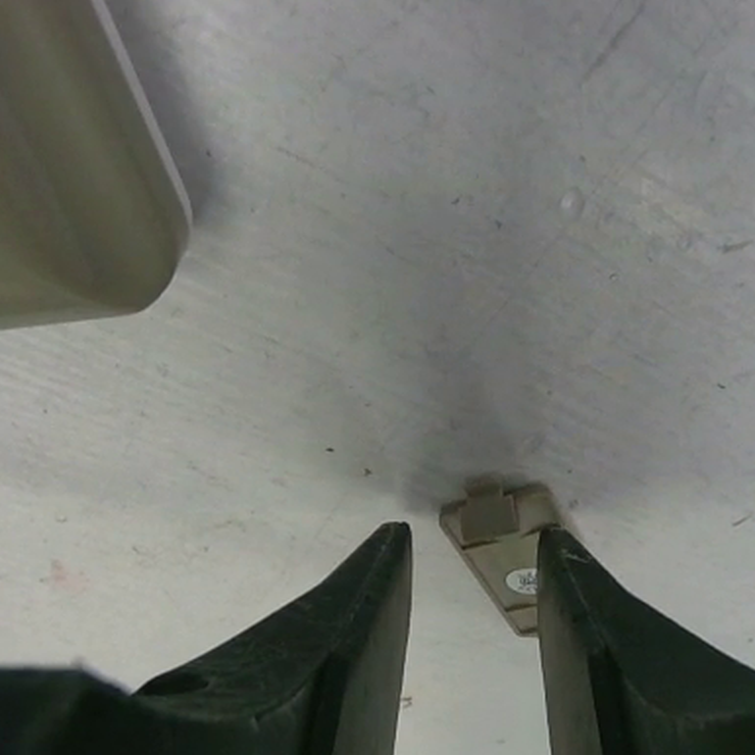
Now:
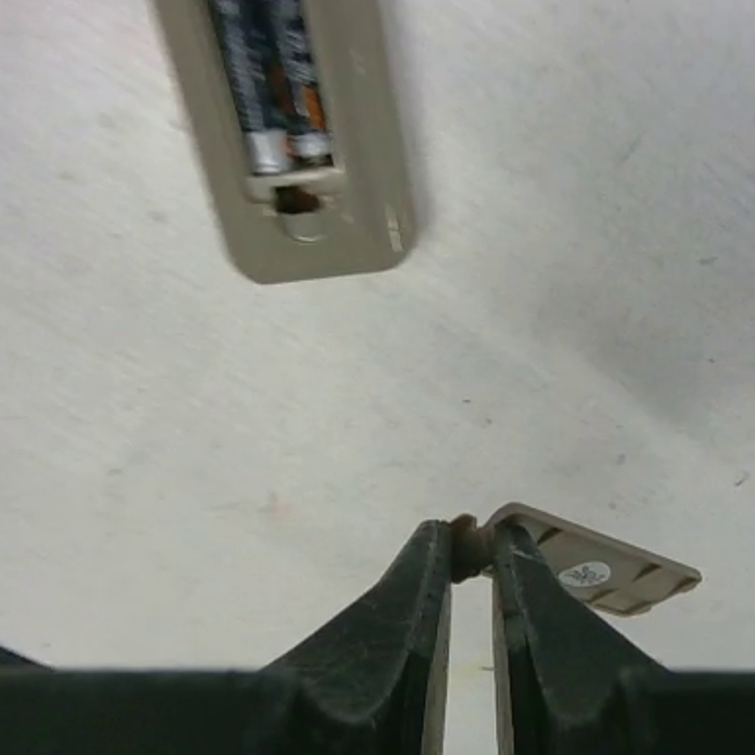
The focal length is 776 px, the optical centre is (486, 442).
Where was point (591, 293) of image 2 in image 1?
[526, 298]
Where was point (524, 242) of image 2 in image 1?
[402, 220]
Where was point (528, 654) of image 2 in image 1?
on the gripper
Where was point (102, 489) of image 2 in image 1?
out of view
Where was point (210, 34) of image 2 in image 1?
out of view
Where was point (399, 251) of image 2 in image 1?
[146, 281]
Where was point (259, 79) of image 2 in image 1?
out of view
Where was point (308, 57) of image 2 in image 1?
out of view
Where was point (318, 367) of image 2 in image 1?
[71, 415]
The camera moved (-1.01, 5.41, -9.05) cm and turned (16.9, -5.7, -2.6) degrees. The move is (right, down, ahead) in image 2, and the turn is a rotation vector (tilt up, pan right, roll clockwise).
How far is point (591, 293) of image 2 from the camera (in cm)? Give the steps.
Match in image 1: (526, 298)
Lens distortion: small
Without the rotation = (526, 298) rotated by (-16.9, 5.7, 2.6) degrees = (605, 532)
Parallax in y = 532 - 293 = 239 px
Pixels from centre = 532 - 442 = 90 px
Depth = (focal length * move down - pixels from centre * move ahead) / parallax = (776 * 5.41 - 90 * (-9.05)) / 239 = (4198.16 - (-814.5)) / 239 = 5012.66 / 239 = 21.0 cm
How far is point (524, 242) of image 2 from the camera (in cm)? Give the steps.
Match in image 1: (402, 220)
Lens distortion: small
Without the rotation = (402, 220) rotated by (-16.9, 5.7, 2.6) degrees = (486, 454)
Parallax in y = 454 - 242 = 212 px
Pixels from centre = 454 - 442 = 12 px
Depth = (focal length * move down - pixels from centre * move ahead) / parallax = (776 * 5.41 - 12 * (-9.05)) / 212 = (4198.16 - (-108.6)) / 212 = 4306.76 / 212 = 20.3 cm
